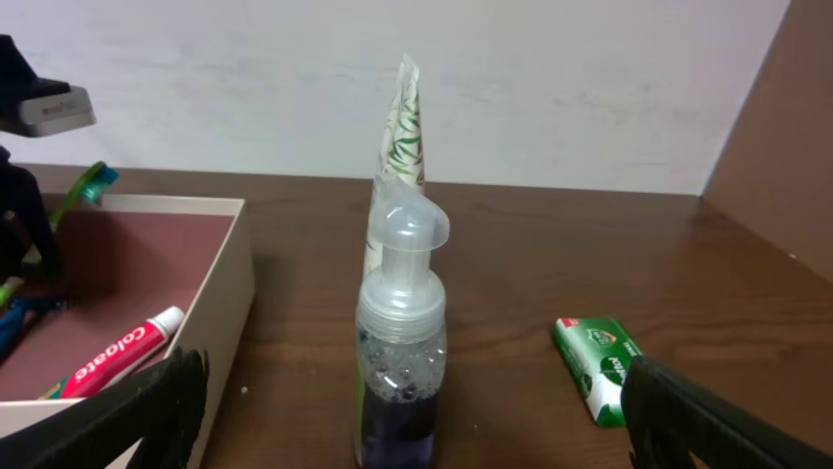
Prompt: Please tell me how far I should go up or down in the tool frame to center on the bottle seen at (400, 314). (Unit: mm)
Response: It's 37mm down.

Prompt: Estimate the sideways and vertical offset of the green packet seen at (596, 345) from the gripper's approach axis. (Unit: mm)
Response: Move 138mm to the right and 138mm down.

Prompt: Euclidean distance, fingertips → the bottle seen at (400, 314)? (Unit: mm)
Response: Estimated at 89mm.

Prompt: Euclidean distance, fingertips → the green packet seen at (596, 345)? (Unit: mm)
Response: Estimated at 267mm.

